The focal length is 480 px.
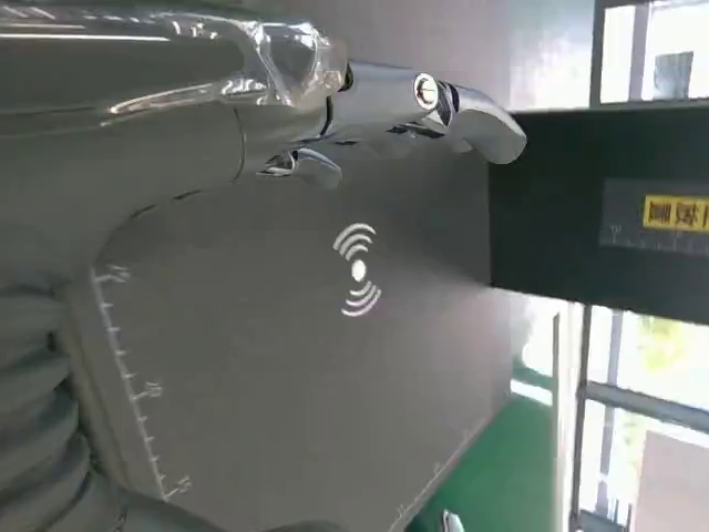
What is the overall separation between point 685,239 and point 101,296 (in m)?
0.326

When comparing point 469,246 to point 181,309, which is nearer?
point 181,309

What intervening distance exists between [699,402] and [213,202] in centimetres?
250.9

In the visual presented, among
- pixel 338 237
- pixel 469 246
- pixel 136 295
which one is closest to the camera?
pixel 136 295

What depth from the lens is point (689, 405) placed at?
6.644 feet

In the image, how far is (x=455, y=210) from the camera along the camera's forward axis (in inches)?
14.04

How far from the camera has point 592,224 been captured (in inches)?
12.96

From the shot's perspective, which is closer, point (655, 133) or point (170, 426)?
point (170, 426)

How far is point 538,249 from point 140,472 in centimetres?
30.1

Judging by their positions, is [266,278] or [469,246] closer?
[266,278]

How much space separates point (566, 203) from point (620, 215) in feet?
0.130

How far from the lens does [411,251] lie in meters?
0.324

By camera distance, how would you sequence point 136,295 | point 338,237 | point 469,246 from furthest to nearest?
point 469,246
point 338,237
point 136,295

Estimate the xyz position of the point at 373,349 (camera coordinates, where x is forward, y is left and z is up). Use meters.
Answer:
(0.306, -0.013, -0.054)

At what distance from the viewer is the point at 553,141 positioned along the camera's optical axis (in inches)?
13.18

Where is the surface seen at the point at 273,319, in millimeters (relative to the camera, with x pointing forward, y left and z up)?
(237, 39, -26)

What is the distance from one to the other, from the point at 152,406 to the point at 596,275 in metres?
0.301

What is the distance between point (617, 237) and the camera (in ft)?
1.046

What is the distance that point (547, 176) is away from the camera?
0.343 meters

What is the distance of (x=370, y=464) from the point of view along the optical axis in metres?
0.317

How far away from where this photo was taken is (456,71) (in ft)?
1.119

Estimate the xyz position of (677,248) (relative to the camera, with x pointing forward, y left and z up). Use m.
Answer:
(0.293, -0.215, 0.012)

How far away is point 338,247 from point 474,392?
0.229 metres
